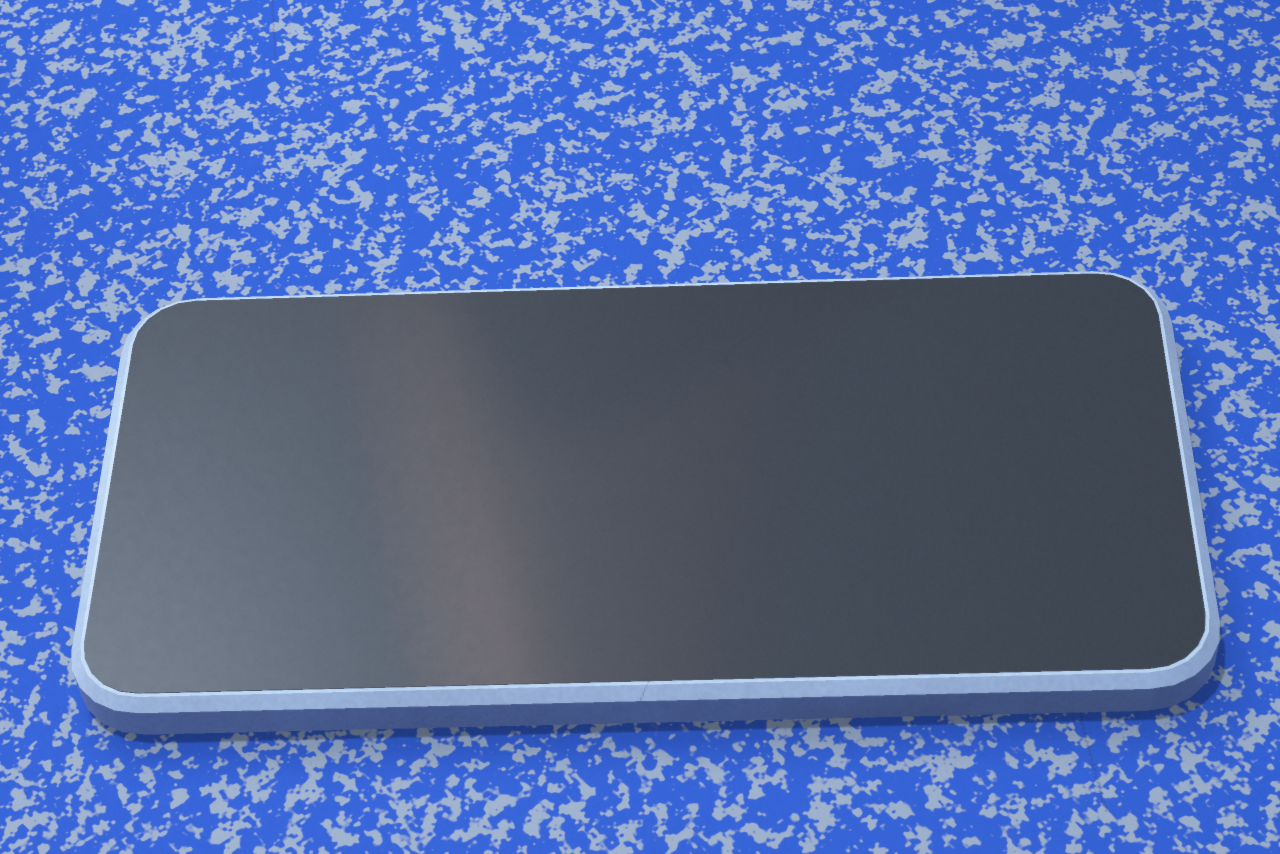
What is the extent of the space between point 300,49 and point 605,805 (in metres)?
0.153

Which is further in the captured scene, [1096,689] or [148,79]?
[148,79]

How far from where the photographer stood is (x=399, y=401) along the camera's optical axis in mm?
382

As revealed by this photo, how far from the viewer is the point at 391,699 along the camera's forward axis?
1.153 feet

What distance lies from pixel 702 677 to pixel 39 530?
98 mm

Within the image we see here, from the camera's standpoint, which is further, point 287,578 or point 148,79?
point 148,79

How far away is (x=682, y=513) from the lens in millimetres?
367

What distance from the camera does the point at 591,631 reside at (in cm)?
35.6

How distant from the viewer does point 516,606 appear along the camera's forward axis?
14.12 inches

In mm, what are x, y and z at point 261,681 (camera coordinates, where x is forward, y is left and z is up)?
(353, 49, -33)

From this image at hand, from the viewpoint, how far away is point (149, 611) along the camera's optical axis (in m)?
0.361

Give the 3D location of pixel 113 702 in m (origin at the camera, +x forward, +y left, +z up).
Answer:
(0.353, 0.068, -0.036)

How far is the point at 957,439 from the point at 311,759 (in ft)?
0.318

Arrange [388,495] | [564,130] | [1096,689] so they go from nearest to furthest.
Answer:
[1096,689] → [388,495] → [564,130]

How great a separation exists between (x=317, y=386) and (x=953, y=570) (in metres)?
0.094

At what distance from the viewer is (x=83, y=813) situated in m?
0.351

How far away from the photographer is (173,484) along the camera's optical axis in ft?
1.230
